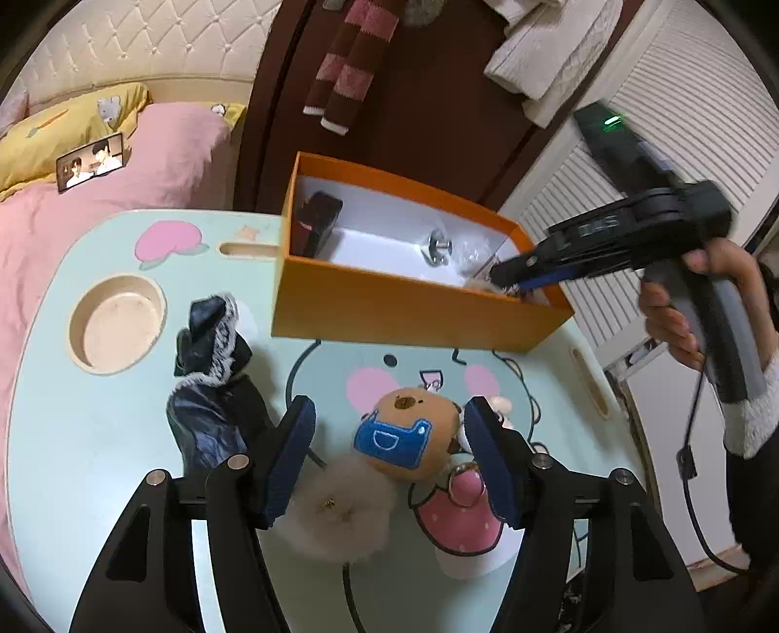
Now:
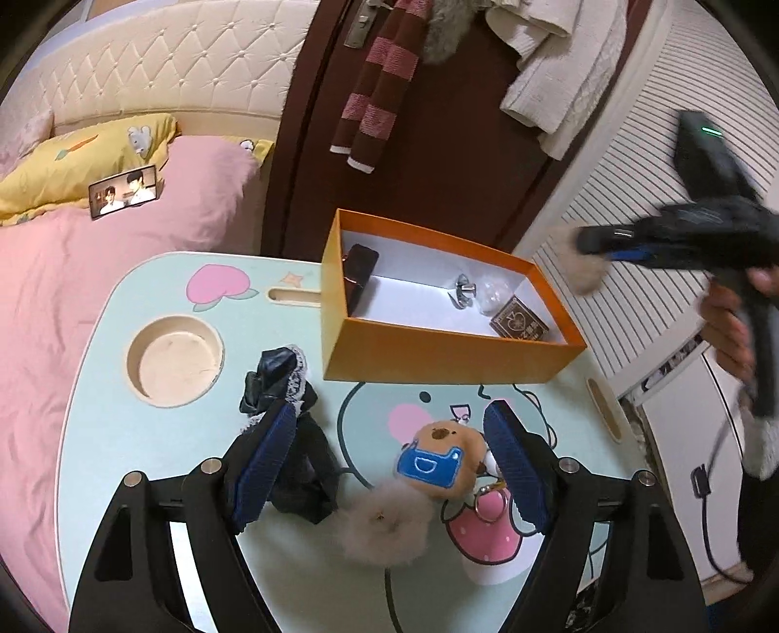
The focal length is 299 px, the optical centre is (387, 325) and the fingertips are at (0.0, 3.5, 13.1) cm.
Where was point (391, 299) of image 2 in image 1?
[355, 252]
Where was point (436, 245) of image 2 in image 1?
[409, 196]
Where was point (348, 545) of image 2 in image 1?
[292, 538]
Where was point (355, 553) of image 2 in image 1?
[300, 548]
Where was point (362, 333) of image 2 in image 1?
[315, 279]
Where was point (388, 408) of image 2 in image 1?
[347, 373]
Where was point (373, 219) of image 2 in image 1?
[337, 165]
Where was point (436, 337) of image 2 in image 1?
[404, 287]
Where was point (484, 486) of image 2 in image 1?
[458, 465]
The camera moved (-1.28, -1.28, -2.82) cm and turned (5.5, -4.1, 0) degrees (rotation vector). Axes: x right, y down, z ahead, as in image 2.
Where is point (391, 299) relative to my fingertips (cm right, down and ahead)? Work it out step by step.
Match in image 1: (355, 252)
Lens distortion: too large to triangulate
Depth by eye ≈ 28.9 cm
Right of the camera = (x - centre x) * depth / focal length = (391 - 387) * 28.9 / 299 = 0.4 cm
Down from the camera = (y - centre y) * depth / focal length = (299 - 325) * 28.9 / 299 = -2.5 cm
Offset = (right, down, depth) - fingertips = (0.4, -2.5, 28.9) - (0.0, 3.5, 13.1) = (0.4, -6.0, 15.8) cm
Would closing now pinch that exact spot? no
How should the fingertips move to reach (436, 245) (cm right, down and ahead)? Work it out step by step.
Match in image 1: (409, 196)
Lens distortion: too large to triangulate
Depth by eye ≈ 28.4 cm
Right of the camera ≈ 4.9 cm
Down from the camera ≈ -7.9 cm
Offset = (right, down, depth) - fingertips = (4.9, -7.9, 28.4) - (0.0, 3.5, 13.1) = (4.9, -11.4, 15.3) cm
Would closing now pinch that exact spot? no
